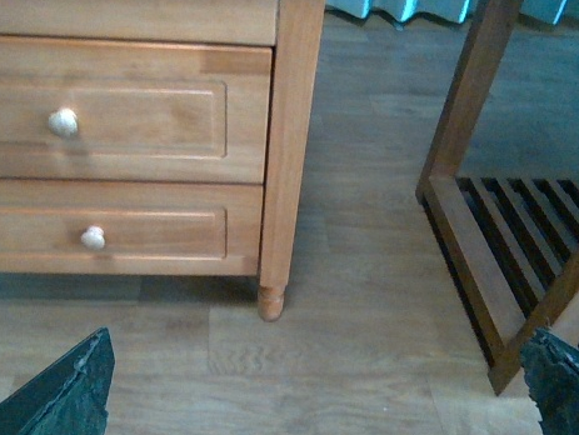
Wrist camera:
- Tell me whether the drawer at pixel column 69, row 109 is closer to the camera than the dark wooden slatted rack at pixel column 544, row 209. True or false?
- true
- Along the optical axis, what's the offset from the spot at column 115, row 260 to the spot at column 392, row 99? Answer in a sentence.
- The spot at column 392, row 99 is more remote from the camera than the spot at column 115, row 260 by 25 in.
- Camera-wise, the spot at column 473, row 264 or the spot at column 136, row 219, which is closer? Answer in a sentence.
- Weighing the spot at column 473, row 264 against the spot at column 136, row 219 for camera distance, the nearer is the spot at column 136, row 219.
